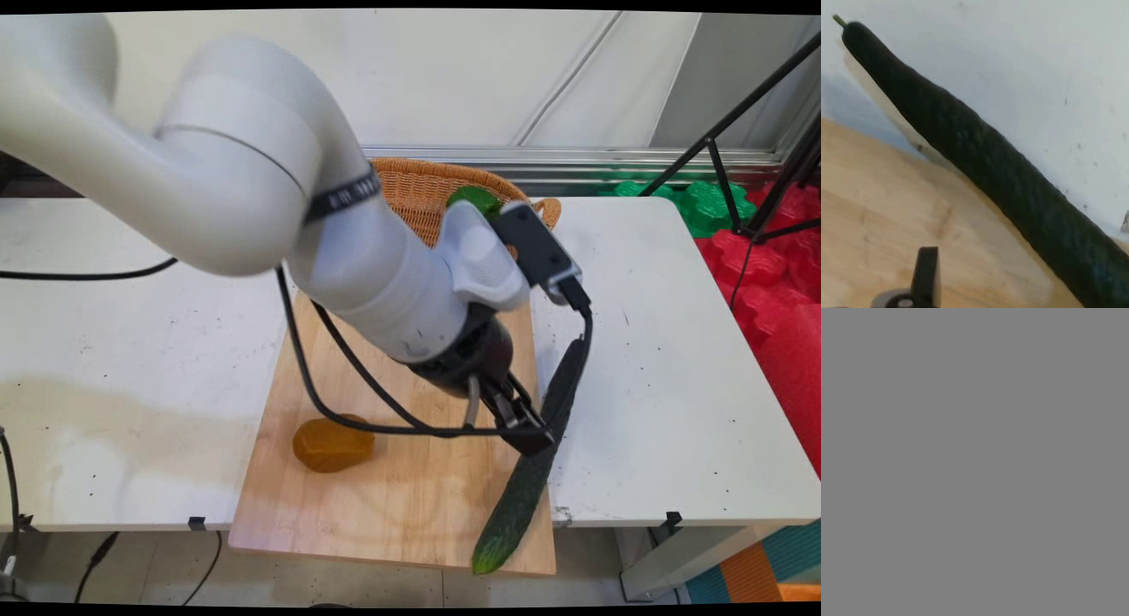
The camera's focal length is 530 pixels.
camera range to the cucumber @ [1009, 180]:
316 mm
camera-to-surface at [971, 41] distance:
406 mm
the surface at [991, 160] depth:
319 mm
